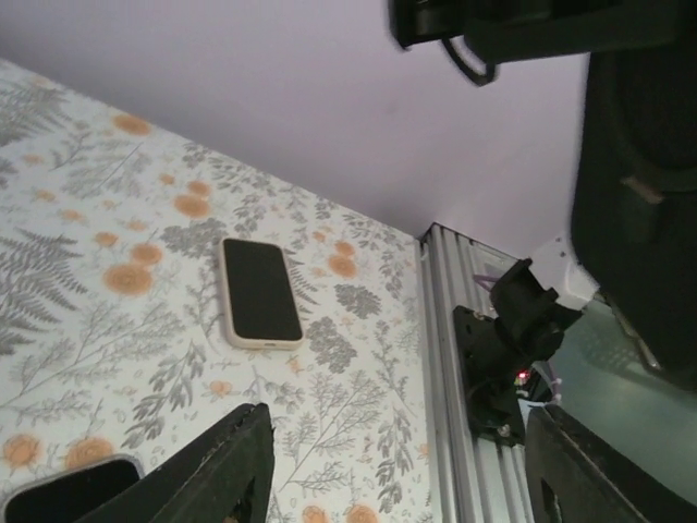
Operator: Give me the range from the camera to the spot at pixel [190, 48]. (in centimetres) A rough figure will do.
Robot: Approximately 68 cm.
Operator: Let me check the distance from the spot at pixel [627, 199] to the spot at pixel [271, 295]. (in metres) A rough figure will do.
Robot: I get 0.41 m.
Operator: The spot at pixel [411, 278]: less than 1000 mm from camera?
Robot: yes
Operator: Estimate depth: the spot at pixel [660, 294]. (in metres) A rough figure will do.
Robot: Roughly 0.12 m from the viewpoint.
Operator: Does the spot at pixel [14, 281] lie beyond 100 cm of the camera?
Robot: no
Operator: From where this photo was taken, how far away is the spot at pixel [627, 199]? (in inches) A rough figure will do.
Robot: About 5 in.
